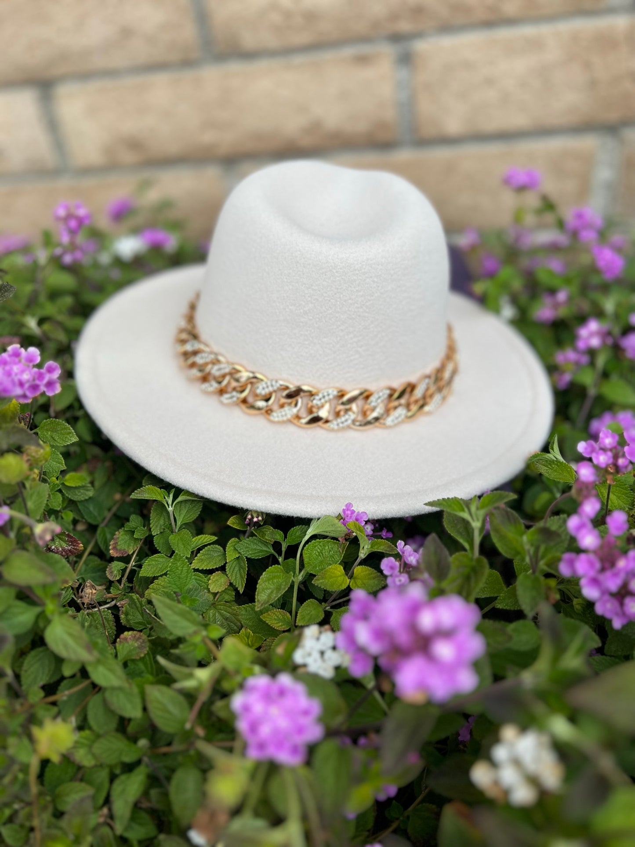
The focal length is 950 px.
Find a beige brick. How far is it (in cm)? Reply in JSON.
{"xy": [232, 111], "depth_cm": 101.6}
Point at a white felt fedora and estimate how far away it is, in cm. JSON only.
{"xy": [316, 330], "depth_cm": 68.0}
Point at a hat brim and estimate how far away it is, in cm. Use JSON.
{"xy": [295, 454], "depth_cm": 67.9}
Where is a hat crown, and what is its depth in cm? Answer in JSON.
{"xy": [327, 278], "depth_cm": 66.9}
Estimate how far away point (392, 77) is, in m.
0.981
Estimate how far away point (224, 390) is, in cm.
71.0
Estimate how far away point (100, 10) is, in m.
0.973
